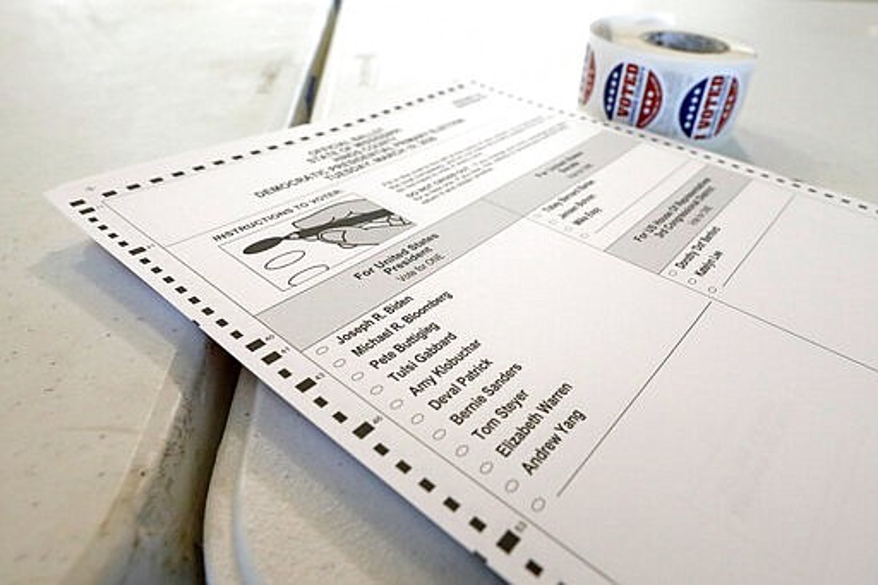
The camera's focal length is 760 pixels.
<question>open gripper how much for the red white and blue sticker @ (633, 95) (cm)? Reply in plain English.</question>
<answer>Looks like 4.3 cm.</answer>
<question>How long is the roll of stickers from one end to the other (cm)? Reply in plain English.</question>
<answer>I make the roll of stickers about 10.2 cm.</answer>
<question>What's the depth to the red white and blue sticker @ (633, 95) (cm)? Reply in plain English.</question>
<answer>That's 48.7 cm.</answer>
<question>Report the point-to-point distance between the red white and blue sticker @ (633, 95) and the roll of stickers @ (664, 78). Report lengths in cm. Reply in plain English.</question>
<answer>Estimated: 2.4 cm.</answer>
